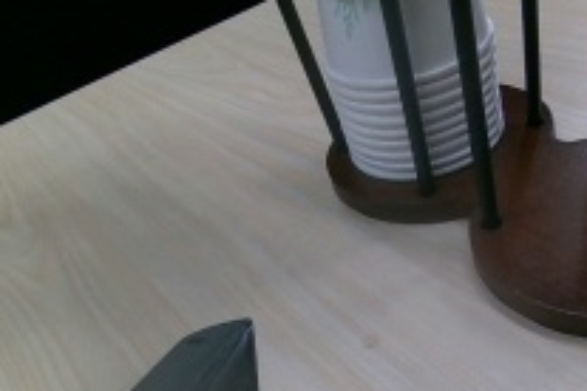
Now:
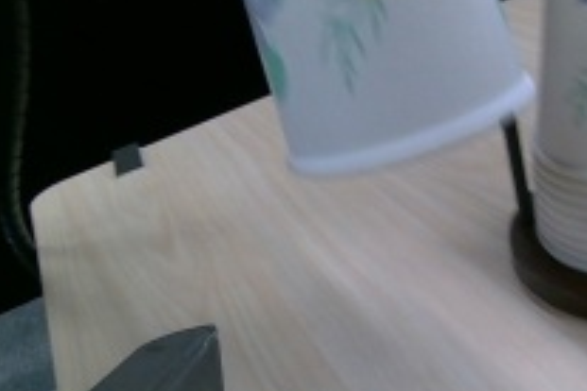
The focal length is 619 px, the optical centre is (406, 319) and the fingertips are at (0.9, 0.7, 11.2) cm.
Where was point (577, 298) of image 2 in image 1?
[386, 205]
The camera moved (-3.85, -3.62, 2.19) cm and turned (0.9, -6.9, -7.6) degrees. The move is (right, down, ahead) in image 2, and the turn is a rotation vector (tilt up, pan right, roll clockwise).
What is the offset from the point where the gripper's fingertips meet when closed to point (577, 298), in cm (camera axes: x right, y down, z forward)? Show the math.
Match in image 1: (386, 205)
Lens distortion: small
Without the rotation = (386, 205) rotated by (-0.9, 6.9, 7.6) degrees = (475, 218)
Shift in x = 475 - 577 = -102 px
Pixels from centre = 475 - 406 = 69 px
Depth = (focal length * move right - pixels from centre * move ahead) / shift = (619 * (-3.85) - 69 * 2.19) / (-102) = (-2383.15 - 151.11) / (-102) = -2534.26 / (-102) = 24.8 cm
Right of the camera = (x - centre x) * depth / focal length = (577 - 406) * 24.8 / 619 = 6.9 cm
Down from the camera = (y - centre y) * depth / focal length = (298 - 319) * 24.8 / 619 = -0.8 cm
From the fingertips = (right, down, depth) - fingertips = (6.9, -0.8, 24.8) - (0.9, 0.7, 11.2) = (6.0, -1.5, 13.6) cm
Between the fingers? no
